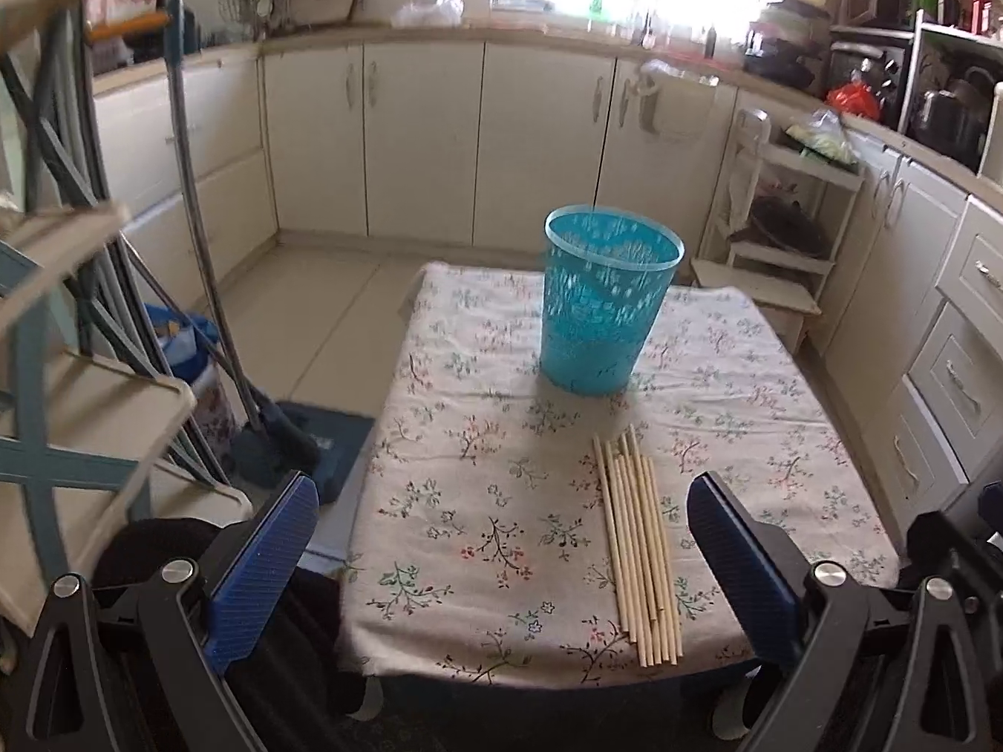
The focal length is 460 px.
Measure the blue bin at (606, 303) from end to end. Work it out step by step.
Physical span ≈ 19.6 cm
Endpoints: (608, 394), (615, 211)
Apparent span = √((615 − 608)² + (394 − 211)²) = 183 px
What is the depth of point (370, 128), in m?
1.291
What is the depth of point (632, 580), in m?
0.301
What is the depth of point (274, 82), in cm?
119.7
